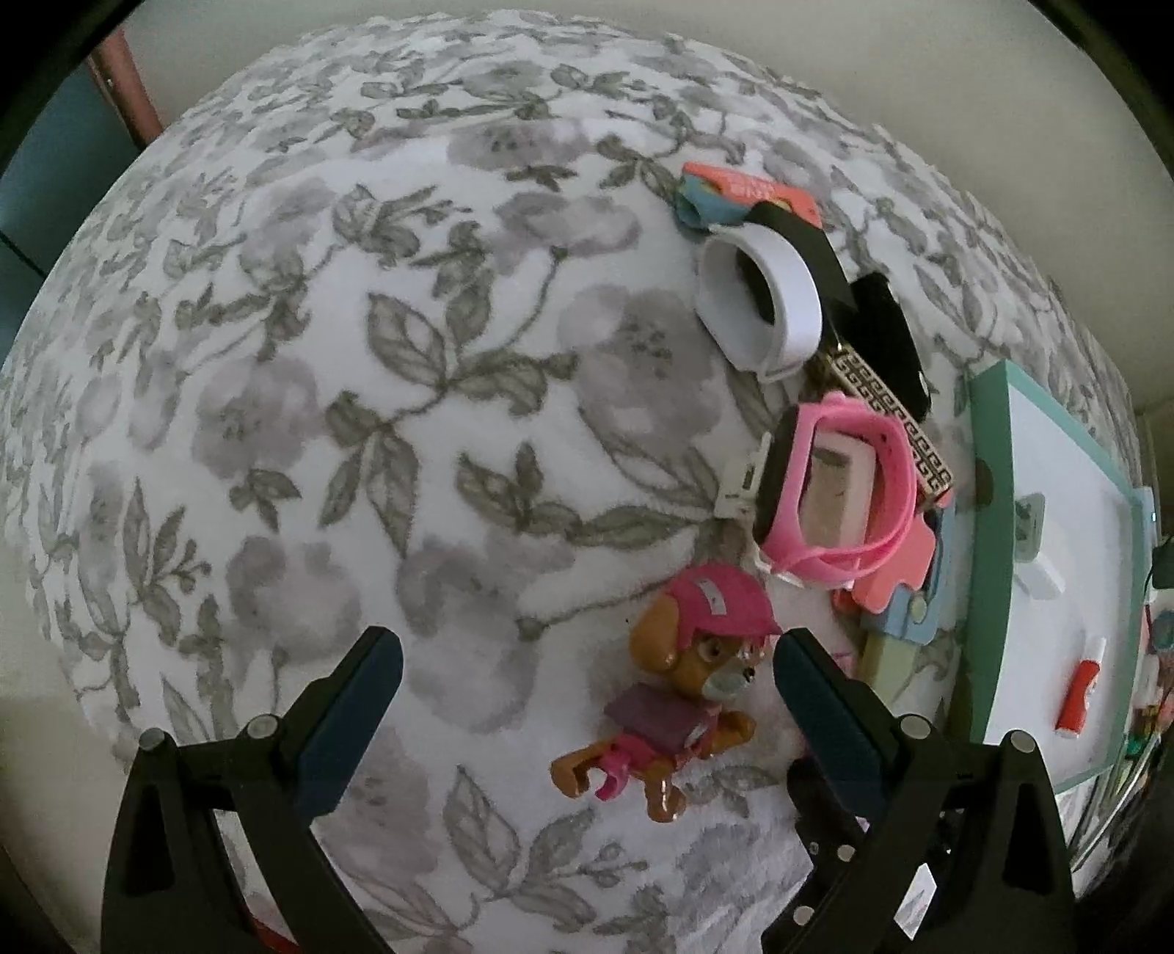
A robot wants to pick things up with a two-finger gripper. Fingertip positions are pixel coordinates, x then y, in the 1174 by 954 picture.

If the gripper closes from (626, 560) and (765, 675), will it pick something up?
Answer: Yes

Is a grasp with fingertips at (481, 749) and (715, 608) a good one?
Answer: No

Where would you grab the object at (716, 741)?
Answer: [[635, 576], [737, 761]]

